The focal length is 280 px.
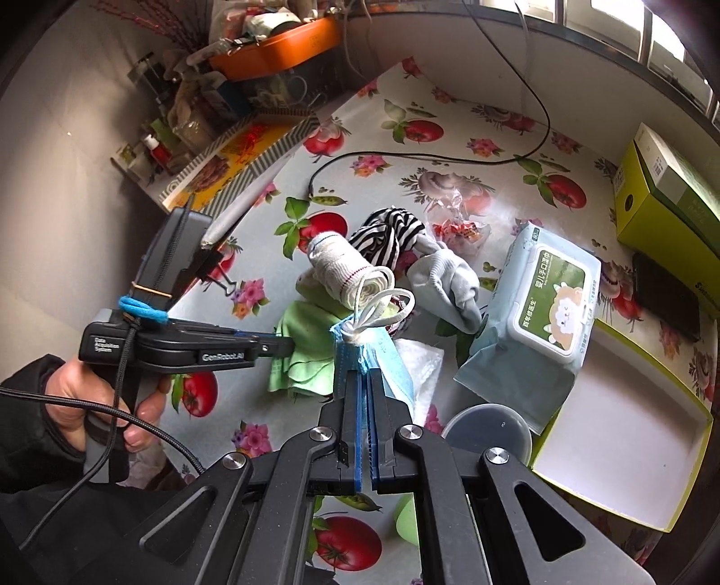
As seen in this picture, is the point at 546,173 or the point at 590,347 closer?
the point at 590,347

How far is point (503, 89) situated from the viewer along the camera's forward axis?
32.8 centimetres

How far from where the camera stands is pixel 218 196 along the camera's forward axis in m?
0.399

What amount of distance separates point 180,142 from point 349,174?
0.511m

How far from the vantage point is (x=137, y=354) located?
123 mm

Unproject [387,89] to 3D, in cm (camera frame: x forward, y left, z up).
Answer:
(38.4, -5.0, 38.9)

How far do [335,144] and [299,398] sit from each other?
1.237 feet

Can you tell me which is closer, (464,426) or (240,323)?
(464,426)

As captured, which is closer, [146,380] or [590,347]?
[146,380]

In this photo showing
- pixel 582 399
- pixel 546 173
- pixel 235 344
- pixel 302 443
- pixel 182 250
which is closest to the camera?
pixel 302 443

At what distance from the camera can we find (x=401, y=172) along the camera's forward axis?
355 mm

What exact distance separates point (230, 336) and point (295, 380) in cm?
7.7

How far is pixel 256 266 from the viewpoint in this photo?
0.346m

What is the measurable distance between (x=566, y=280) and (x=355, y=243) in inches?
7.95

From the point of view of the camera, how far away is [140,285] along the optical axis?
12.7 centimetres

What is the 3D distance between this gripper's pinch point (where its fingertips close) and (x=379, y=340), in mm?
24

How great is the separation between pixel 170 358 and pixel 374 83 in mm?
497

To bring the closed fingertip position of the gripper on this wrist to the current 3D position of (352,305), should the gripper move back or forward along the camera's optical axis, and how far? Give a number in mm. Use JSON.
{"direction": "forward", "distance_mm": 95}

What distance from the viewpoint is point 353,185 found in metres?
0.362

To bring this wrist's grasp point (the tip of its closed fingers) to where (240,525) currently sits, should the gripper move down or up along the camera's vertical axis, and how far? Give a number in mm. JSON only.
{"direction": "down", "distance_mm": 19}

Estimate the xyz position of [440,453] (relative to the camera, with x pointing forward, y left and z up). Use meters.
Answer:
(0.069, -0.023, -0.042)

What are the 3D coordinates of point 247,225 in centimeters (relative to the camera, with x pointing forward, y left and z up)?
(38.1, 16.9, 12.1)

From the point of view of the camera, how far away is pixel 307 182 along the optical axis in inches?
15.18

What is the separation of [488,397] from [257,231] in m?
0.355

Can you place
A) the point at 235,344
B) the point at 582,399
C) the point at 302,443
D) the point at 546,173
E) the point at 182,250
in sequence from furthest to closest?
the point at 546,173 > the point at 582,399 > the point at 235,344 > the point at 182,250 > the point at 302,443

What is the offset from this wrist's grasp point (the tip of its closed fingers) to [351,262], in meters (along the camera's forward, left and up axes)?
(0.094, 0.008, 0.072)

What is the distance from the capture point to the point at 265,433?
0.844ft
